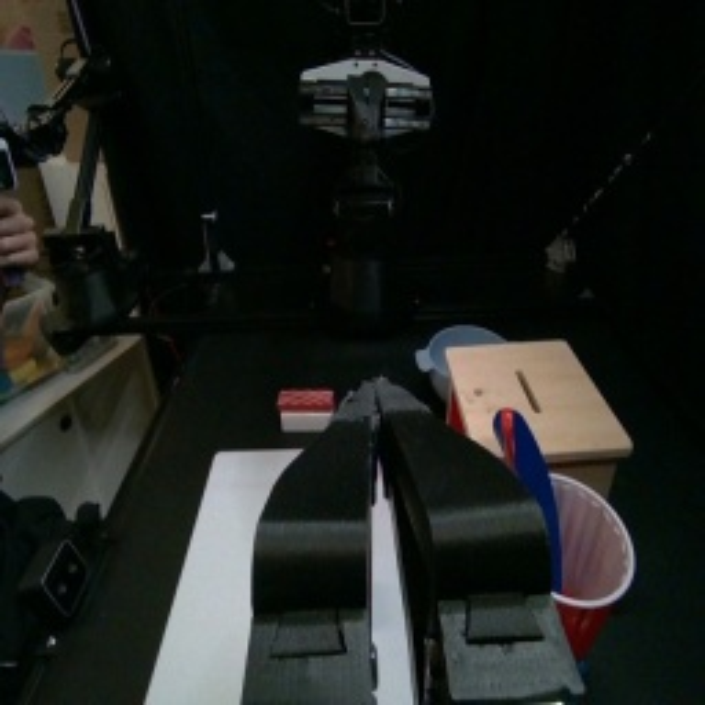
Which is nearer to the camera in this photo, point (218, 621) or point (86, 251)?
point (218, 621)

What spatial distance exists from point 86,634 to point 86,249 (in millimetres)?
494

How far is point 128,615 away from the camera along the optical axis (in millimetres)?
405

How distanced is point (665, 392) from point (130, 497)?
741mm

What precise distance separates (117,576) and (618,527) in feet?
1.535

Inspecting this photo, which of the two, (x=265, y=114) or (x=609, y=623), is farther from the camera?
(x=265, y=114)

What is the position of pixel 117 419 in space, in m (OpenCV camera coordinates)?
(-0.668, 0.140, 1.198)

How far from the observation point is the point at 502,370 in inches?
19.32

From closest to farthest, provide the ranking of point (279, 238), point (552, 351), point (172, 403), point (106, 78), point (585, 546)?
point (585, 546) < point (552, 351) < point (172, 403) < point (106, 78) < point (279, 238)

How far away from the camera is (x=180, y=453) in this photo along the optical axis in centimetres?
55.6

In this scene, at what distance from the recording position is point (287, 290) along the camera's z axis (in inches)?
33.93

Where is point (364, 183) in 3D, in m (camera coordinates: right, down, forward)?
(0.014, -0.187, 0.630)

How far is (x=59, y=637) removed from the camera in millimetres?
390

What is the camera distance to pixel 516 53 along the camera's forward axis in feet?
2.642

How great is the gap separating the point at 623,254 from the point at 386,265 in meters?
0.424

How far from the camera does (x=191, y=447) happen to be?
1.846 ft

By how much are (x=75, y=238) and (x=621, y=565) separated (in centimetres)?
80.0

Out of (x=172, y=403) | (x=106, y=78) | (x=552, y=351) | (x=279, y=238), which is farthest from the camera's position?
(x=279, y=238)

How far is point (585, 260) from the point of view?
88.0 cm

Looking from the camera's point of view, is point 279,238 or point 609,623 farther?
point 279,238

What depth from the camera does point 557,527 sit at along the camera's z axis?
0.370 metres

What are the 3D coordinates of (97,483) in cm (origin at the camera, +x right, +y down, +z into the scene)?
(-69.8, 26.3, 115.6)

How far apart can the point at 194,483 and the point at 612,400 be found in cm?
58.6
